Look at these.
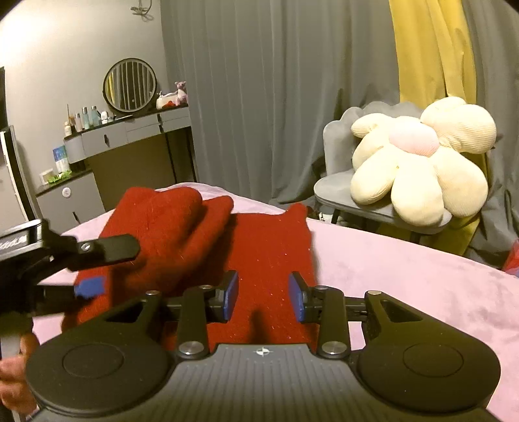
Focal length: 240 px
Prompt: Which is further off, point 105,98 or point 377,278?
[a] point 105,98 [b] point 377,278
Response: a

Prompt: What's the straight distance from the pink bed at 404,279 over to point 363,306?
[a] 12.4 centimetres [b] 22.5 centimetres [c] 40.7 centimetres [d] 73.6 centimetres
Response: b

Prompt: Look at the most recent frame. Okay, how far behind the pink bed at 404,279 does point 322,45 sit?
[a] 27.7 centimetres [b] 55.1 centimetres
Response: b

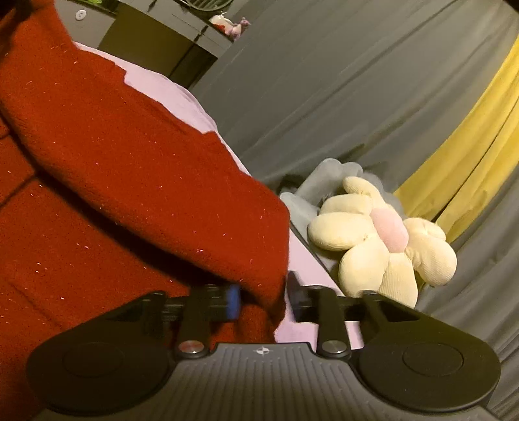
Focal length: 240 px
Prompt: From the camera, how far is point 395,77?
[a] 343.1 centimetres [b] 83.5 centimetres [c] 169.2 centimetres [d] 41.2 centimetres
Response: b

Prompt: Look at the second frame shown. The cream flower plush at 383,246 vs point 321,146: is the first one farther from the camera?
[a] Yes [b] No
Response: b

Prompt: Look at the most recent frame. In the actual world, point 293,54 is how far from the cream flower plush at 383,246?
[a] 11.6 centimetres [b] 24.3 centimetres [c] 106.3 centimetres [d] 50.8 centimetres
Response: c

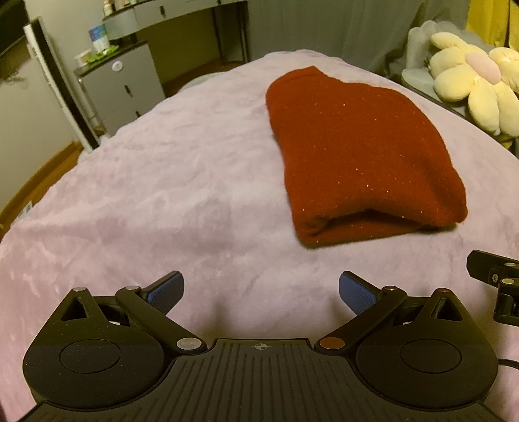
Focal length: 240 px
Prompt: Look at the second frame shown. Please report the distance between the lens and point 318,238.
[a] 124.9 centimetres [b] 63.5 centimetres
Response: b

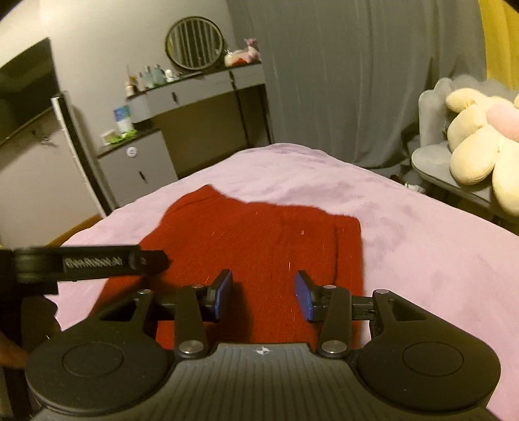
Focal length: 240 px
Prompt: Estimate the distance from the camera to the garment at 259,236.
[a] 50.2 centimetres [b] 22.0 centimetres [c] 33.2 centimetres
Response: b

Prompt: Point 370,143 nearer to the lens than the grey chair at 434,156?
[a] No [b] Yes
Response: a

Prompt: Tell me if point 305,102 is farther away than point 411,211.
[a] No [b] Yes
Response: b

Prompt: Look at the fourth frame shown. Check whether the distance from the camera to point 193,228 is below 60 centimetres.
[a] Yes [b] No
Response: a

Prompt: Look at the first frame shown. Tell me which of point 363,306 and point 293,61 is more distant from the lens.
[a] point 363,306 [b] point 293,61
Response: b

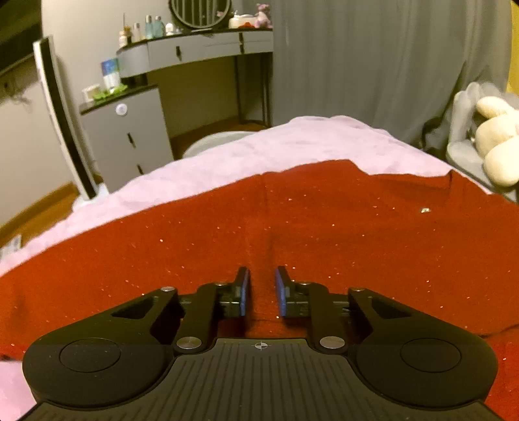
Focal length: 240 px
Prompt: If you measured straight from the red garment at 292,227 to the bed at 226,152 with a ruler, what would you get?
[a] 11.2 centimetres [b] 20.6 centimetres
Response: b

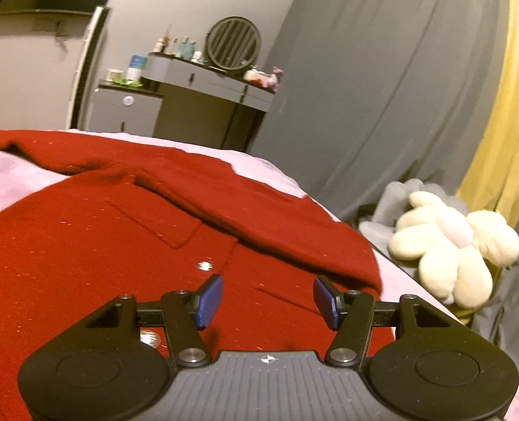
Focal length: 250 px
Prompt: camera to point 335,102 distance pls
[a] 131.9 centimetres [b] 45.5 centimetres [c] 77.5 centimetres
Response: a

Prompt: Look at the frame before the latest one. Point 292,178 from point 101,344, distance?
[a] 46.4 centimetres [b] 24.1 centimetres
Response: b

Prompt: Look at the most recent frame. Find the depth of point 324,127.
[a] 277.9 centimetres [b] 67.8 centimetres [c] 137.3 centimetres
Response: c

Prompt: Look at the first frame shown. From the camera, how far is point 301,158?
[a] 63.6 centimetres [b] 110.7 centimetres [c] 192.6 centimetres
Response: b

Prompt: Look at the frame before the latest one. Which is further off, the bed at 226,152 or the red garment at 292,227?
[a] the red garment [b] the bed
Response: b

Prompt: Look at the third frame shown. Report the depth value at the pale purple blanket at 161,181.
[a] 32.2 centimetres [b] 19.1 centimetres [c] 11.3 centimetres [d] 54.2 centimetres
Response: a

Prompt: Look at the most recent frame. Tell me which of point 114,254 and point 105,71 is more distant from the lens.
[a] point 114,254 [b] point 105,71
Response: b

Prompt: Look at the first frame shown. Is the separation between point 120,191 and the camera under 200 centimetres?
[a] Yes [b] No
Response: a

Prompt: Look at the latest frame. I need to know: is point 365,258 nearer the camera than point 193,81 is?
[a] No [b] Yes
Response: b

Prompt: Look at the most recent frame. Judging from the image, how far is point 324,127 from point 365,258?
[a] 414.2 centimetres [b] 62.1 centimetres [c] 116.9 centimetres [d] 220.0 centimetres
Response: c

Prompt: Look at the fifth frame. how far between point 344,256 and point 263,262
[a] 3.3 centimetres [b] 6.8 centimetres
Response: b

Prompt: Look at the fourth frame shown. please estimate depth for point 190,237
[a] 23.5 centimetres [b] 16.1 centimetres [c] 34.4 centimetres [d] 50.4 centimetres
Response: a

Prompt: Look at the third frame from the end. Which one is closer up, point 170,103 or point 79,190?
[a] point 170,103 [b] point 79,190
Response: a

